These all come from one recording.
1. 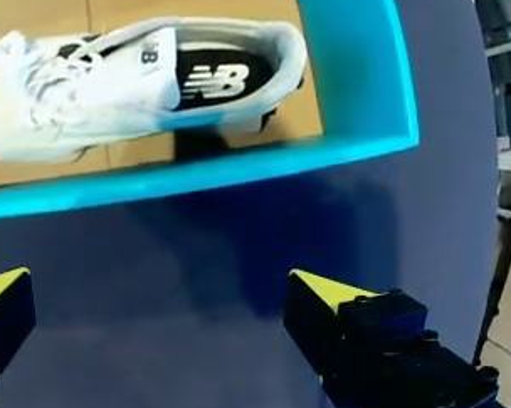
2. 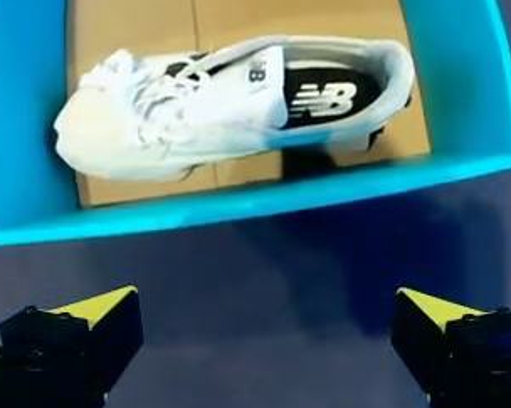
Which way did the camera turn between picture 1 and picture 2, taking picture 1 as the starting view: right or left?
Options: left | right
left
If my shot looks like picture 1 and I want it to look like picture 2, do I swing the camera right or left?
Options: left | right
left
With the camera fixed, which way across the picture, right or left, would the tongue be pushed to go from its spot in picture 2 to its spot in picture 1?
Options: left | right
left
